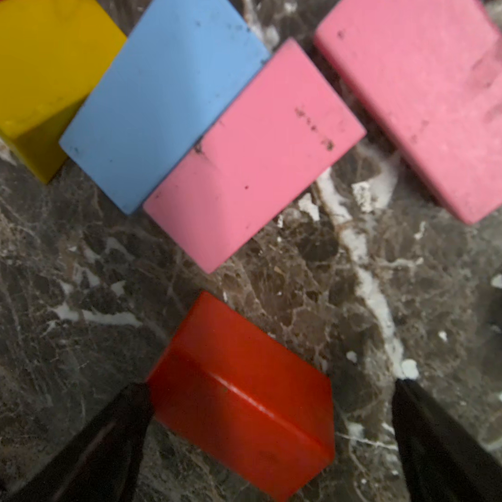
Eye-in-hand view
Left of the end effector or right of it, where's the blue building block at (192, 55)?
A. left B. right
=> A
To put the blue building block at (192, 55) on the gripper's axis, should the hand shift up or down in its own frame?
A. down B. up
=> B
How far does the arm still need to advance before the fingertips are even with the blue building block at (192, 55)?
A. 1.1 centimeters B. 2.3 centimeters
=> B
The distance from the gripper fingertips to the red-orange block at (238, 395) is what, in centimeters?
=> 1.1 centimeters
